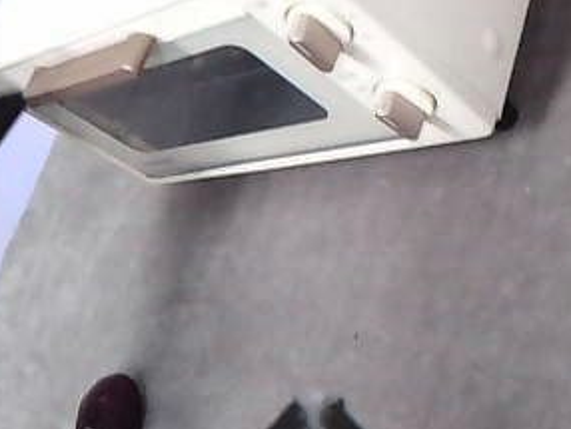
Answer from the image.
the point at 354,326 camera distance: 579 mm
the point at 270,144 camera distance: 643 mm
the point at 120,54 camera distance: 547 mm
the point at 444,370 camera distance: 513 mm
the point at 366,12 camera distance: 456 mm
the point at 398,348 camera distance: 545 mm
